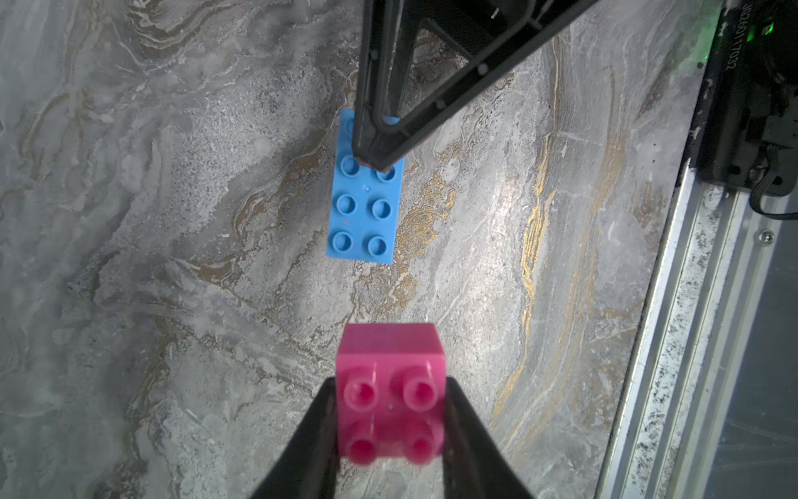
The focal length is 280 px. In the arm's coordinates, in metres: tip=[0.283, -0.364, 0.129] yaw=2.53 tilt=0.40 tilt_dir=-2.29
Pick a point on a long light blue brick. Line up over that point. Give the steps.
Long light blue brick: at (365, 211)
Spot straight below the gripper: (393, 394)
Error right in the image ≈ -0.010 m
Error up in the image ≈ 0.059 m
Image right, in the arm's axes = (cos(yaw), sin(yaw)) = (cos(2.53), sin(2.53)) = (-0.819, 0.574)
Image up, in the arm's axes = (-sin(yaw), cos(yaw)) = (-0.574, -0.819)
Move = error right · image right + error up · image up = -0.010 · (-0.819, 0.574) + 0.059 · (-0.574, -0.819) = (-0.026, -0.054) m
Target = tip + move = (0.283, -0.364) + (-0.026, -0.054) = (0.257, -0.418) m
Distance to move = √((-0.026)² + (-0.054)²) = 0.060 m
Lined up before moving (within 0.02 m)? 0.060 ≥ 0.02, so no
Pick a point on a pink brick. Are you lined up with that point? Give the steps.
Pink brick: at (390, 381)
Spot straight below the gripper: (393, 394)
Error right in the image ≈ -0.001 m
Error up in the image ≈ 0.013 m
Image right, in the arm's axes = (cos(yaw), sin(yaw)) = (cos(2.53), sin(2.53)) = (-0.819, 0.574)
Image up, in the arm's axes = (-sin(yaw), cos(yaw)) = (-0.574, -0.819)
Move = error right · image right + error up · image up = -0.001 · (-0.819, 0.574) + 0.013 · (-0.574, -0.819) = (-0.007, -0.011) m
Target = tip + move = (0.283, -0.364) + (-0.007, -0.011) = (0.276, -0.375) m
Distance to move = √((-0.007)² + (-0.011)²) = 0.013 m
Lined up (within 0.02 m)? 0.013 < 0.02, so yes
